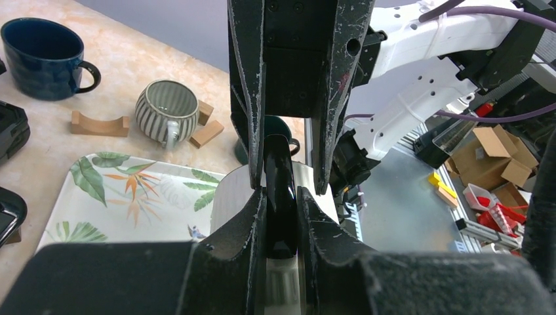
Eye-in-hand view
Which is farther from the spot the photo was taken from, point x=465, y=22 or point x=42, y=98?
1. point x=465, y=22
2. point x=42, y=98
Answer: 2
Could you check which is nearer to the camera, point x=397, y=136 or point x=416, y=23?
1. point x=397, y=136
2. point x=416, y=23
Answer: 2
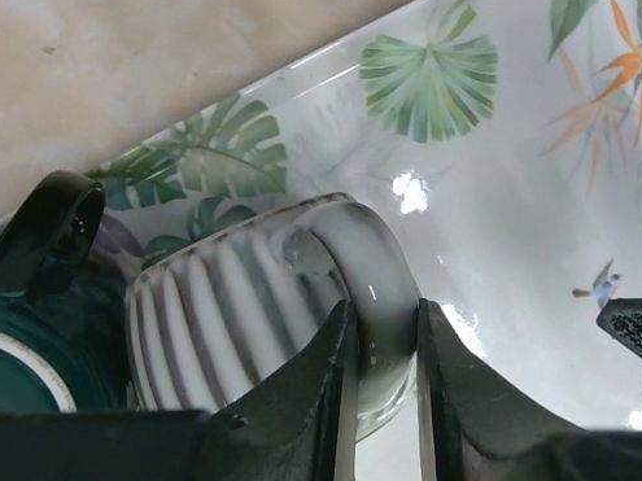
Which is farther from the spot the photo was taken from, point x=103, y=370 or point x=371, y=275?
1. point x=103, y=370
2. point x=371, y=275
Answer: 1
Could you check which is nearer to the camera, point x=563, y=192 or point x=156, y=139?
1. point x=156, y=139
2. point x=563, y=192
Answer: 1
